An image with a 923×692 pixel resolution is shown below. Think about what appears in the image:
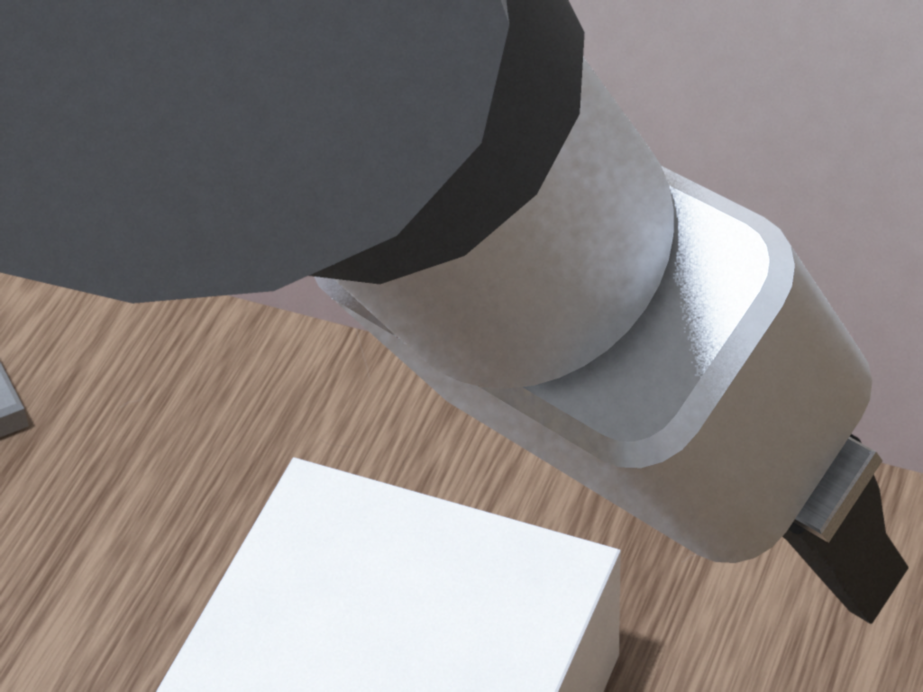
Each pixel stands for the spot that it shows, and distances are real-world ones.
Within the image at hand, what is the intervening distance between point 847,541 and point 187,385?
46.5 cm

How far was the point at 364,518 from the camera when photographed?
75.0 centimetres

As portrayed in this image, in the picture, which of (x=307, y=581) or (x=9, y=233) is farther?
(x=307, y=581)

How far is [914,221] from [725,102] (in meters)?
0.102

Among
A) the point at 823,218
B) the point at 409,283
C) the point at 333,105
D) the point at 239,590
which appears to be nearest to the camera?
the point at 333,105

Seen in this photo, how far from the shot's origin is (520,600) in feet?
2.377

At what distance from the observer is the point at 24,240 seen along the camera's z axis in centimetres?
27.7

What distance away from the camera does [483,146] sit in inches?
12.40

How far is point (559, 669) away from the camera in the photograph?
2.315 ft

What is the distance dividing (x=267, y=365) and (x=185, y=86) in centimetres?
62.3

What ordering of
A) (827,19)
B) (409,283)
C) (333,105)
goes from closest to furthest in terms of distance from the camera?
1. (333,105)
2. (409,283)
3. (827,19)

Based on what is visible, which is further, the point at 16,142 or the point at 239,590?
the point at 239,590

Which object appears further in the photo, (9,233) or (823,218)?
(823,218)

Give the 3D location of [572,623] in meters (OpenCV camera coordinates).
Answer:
(0.035, 0.087, 0.718)

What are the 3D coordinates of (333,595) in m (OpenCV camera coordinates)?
(-0.041, 0.080, 0.729)

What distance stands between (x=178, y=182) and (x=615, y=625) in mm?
509

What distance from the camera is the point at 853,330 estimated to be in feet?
3.608

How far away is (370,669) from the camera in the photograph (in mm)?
709

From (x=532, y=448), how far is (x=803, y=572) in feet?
1.283

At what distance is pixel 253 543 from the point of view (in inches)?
29.33

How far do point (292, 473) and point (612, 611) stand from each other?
0.381 feet

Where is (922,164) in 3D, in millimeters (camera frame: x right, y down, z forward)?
(204, -81, 1011)

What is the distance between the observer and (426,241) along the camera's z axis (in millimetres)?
325
